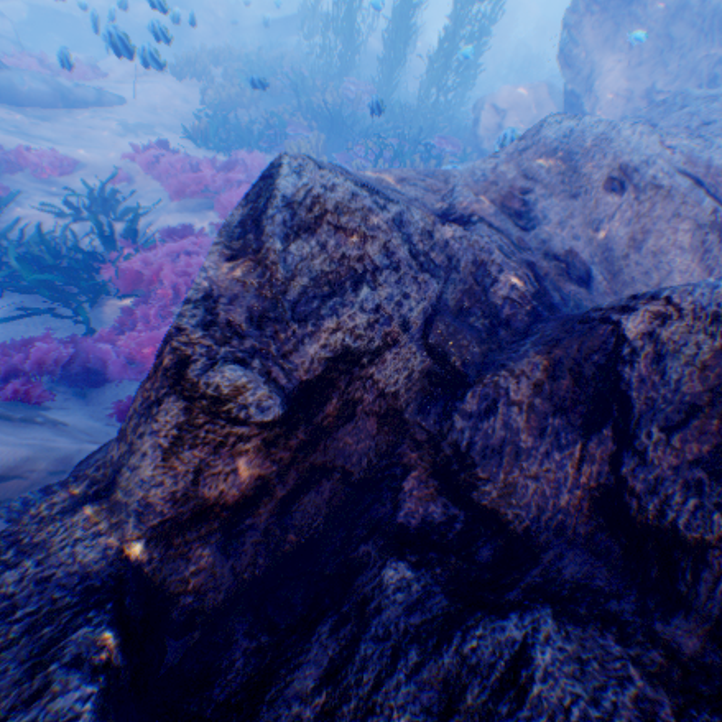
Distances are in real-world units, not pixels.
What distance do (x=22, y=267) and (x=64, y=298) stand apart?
857mm

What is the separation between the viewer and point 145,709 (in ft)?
7.79

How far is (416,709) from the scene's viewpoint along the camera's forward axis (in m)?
2.13

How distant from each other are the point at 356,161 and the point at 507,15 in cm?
2861

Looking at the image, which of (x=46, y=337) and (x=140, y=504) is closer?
(x=140, y=504)

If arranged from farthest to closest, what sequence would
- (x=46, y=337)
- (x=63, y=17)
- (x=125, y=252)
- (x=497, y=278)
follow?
1. (x=63, y=17)
2. (x=125, y=252)
3. (x=46, y=337)
4. (x=497, y=278)

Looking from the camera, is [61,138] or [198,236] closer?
[198,236]

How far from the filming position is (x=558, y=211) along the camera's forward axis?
5.00m

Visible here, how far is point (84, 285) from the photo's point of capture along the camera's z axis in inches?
308

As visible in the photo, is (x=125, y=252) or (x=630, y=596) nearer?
(x=630, y=596)

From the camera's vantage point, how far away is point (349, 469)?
3.31 metres

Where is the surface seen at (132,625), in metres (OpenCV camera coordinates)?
(-1.00, 1.14, 2.41)

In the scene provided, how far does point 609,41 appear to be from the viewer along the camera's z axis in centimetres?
1308

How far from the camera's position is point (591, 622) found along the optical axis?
2.28m

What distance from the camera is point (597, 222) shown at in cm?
506

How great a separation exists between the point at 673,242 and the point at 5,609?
5599mm

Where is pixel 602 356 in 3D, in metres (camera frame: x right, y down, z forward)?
(1.34, -0.04, 2.90)

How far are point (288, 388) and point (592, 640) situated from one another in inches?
67.7

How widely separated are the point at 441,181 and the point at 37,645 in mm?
4602

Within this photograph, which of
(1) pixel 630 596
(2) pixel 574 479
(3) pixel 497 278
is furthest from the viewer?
(3) pixel 497 278

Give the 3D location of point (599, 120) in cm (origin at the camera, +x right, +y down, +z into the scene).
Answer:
(259, -262, 550)

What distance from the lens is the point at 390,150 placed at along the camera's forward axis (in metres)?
13.4

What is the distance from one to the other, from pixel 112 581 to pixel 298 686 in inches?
37.9
